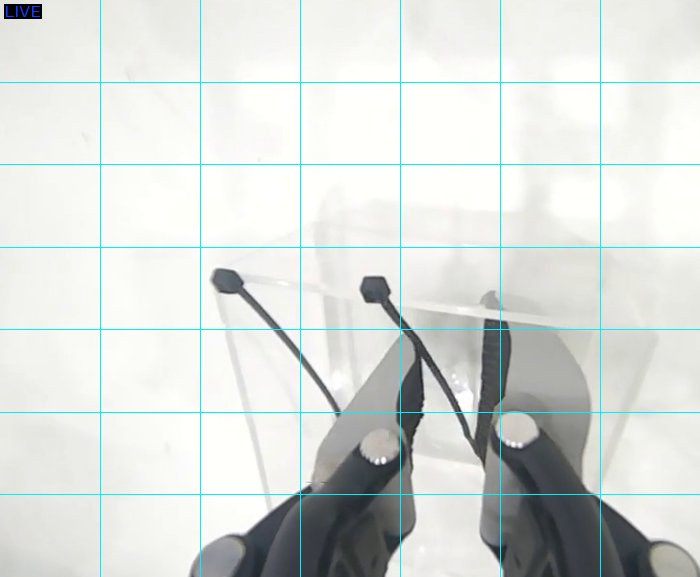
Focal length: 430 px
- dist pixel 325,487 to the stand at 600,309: 3 inches
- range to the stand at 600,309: 4 inches
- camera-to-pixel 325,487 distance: 3 inches
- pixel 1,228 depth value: 7 inches
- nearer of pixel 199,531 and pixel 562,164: pixel 562,164
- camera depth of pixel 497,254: 5 inches
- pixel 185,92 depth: 5 inches
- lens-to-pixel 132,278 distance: 7 inches
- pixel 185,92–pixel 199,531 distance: 9 inches
